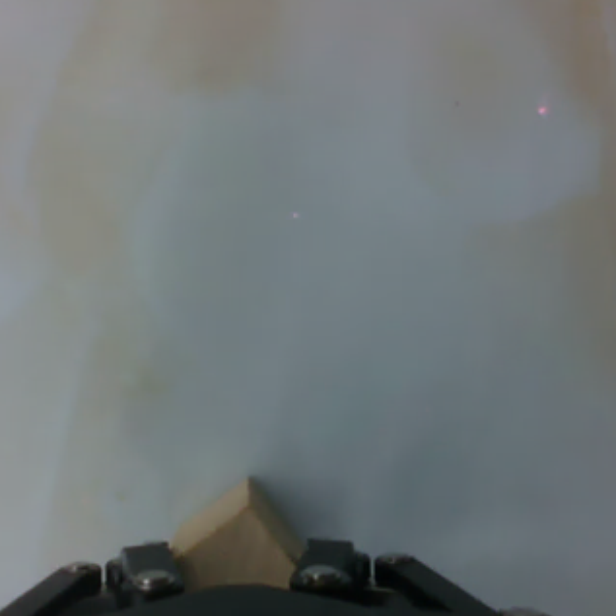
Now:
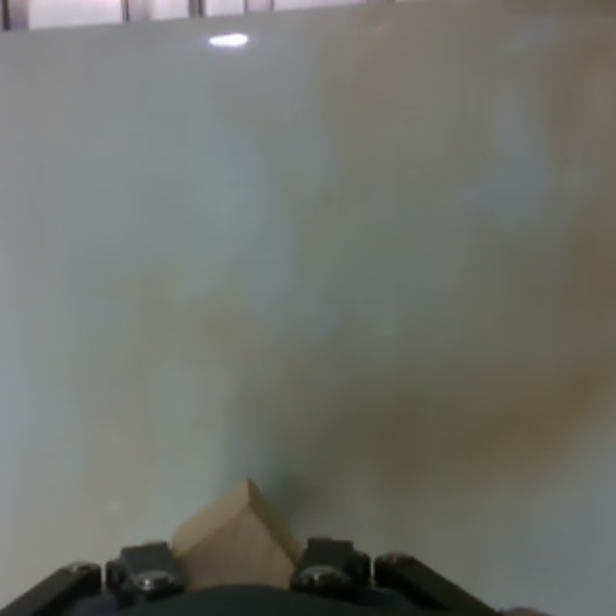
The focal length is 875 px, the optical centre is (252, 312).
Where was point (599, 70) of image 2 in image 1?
out of view
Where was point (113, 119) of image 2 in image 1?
out of view
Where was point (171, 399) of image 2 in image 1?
out of view
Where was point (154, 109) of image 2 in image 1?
out of view
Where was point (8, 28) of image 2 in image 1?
out of view
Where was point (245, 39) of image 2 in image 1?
out of view
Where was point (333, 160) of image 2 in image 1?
out of view
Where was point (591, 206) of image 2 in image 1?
out of view
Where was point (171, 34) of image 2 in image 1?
out of view
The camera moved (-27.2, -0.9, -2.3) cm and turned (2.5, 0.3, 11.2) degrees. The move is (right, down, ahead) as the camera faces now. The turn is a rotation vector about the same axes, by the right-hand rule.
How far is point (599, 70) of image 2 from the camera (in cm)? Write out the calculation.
In image 1: out of view, so can't triangulate
Depth by eye ≈ 28.7 cm
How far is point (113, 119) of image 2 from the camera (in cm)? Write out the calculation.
In image 1: out of view, so can't triangulate
Depth by eye ≈ 28.4 cm
